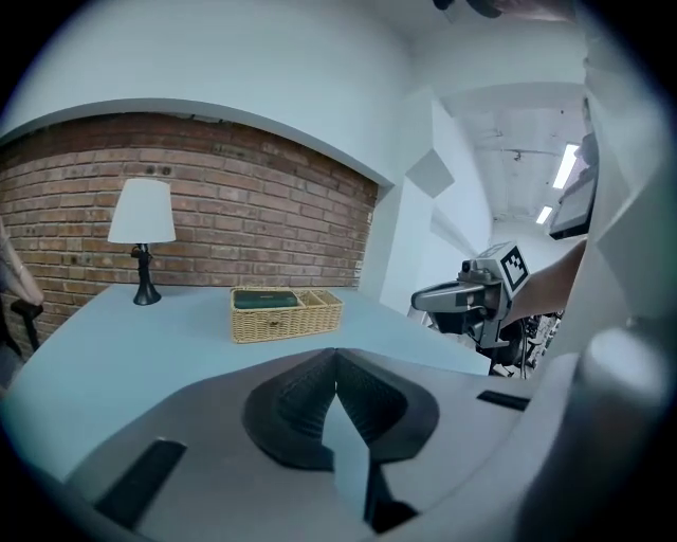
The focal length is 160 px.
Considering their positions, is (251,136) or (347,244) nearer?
(251,136)

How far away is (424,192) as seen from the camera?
3.060 feet

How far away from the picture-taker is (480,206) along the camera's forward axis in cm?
194.1

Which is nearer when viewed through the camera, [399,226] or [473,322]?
[473,322]

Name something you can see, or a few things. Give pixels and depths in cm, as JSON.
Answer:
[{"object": "container", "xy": [285, 324], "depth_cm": 37.6}, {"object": "packet", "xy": [268, 300], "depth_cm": 38.4}]

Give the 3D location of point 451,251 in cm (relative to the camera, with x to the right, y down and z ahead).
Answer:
(130.5, -22.8, 161.7)

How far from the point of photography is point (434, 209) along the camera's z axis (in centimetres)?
123.5

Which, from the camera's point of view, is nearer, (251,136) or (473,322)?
(473,322)

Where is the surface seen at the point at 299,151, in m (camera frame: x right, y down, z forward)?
(-0.176, -0.549, 0.624)

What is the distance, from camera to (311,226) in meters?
0.76

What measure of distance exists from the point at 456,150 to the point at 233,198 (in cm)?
207.1

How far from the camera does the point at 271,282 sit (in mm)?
715

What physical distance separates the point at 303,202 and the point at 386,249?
0.52 m

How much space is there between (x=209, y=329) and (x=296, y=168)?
2.312 feet

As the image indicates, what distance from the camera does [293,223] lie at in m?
0.71

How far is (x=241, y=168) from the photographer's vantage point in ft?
1.70

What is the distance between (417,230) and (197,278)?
1.20 metres

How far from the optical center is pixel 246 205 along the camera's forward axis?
57.1 cm
